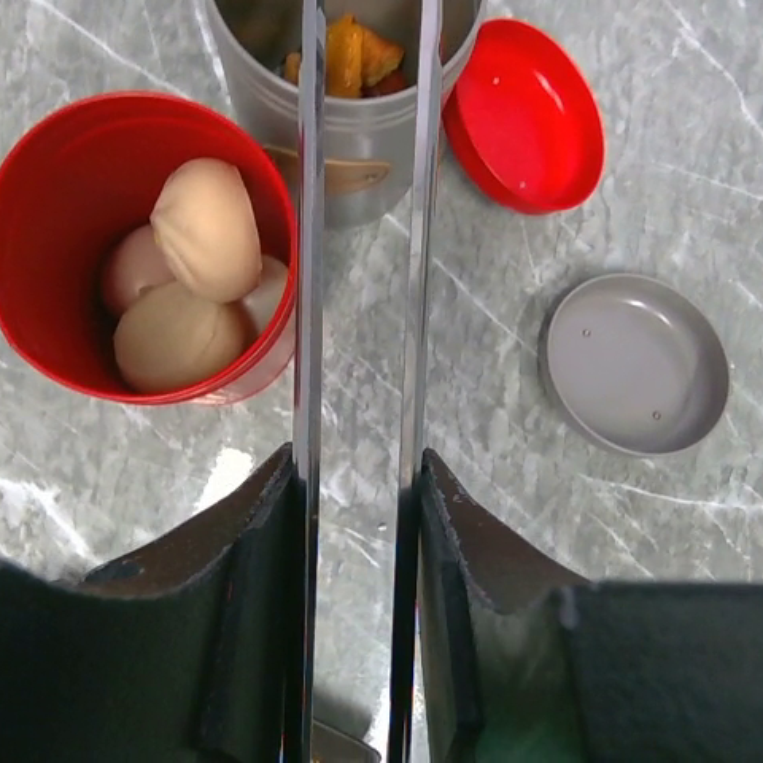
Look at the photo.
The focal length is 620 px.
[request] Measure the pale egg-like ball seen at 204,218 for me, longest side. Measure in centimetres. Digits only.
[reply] 5.7
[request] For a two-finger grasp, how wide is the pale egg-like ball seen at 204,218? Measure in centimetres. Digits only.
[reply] 4.0
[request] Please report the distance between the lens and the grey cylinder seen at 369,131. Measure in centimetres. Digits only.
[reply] 23.4
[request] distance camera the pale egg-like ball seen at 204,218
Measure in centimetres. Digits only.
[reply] 23.9
